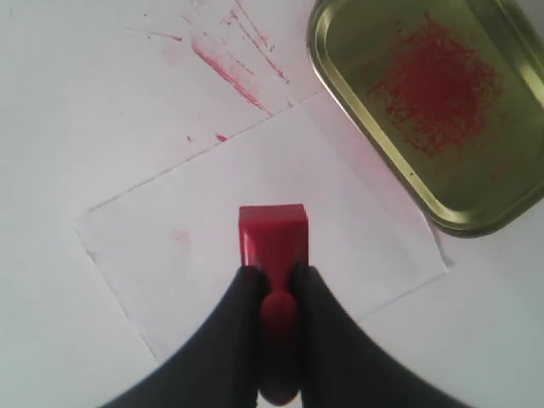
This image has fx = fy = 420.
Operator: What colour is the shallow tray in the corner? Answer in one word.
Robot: Gold
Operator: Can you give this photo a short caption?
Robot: A dark gripper holds a red block over a sheet of paper, next to a stained tray.
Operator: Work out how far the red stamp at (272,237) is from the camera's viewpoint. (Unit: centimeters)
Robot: 11.2 cm
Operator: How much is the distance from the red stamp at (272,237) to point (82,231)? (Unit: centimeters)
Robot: 12.5 cm
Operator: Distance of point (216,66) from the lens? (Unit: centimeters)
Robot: 19.1 cm
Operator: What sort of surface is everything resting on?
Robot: Everything rests on a plain white surface with some red smears on it.
